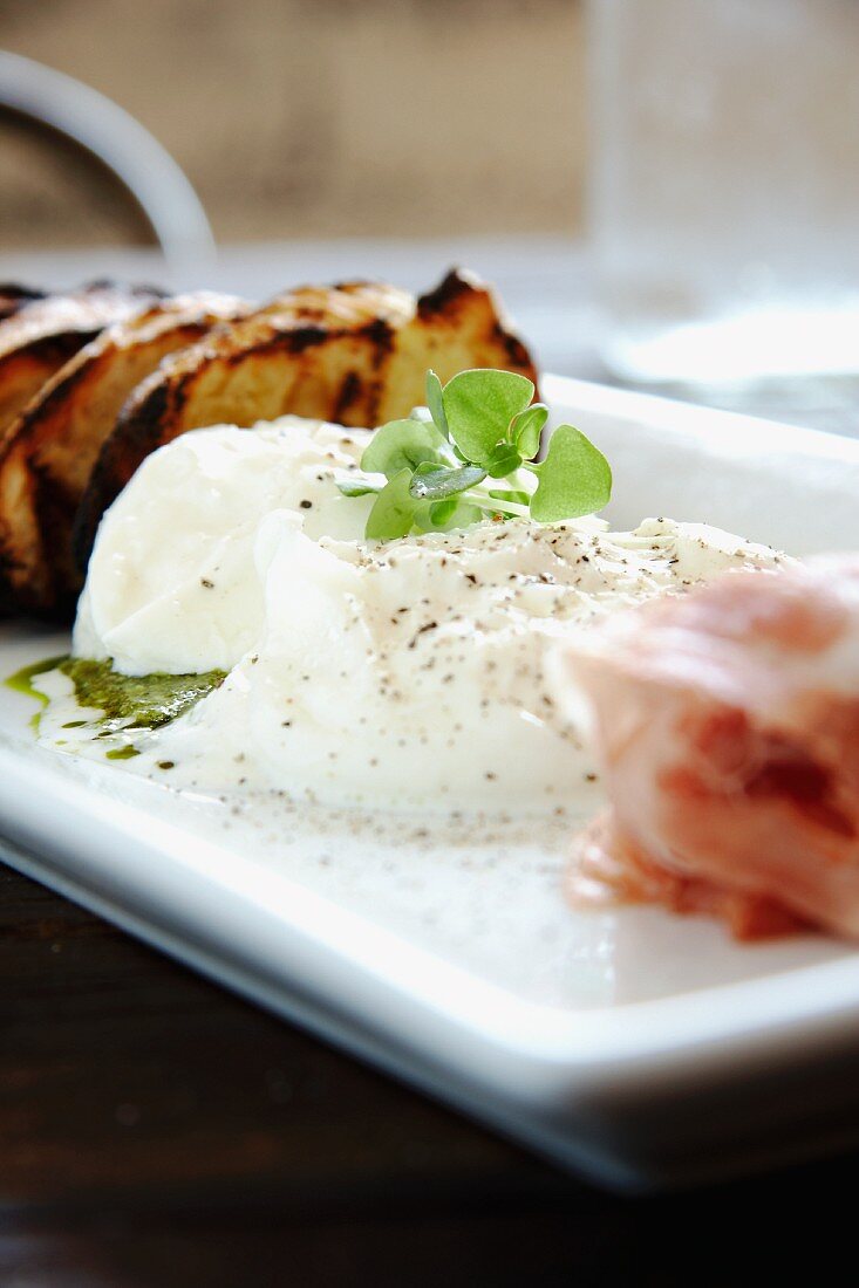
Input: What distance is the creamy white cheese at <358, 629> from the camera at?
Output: About 32.6 centimeters
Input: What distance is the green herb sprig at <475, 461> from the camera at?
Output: About 37.0 centimeters
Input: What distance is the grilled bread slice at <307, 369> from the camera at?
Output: About 41.9 centimeters
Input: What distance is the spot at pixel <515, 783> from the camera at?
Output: About 30.7 centimeters
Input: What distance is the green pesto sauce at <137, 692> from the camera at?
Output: About 36.0 centimeters
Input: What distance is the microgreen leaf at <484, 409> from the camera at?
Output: About 37.2 centimeters
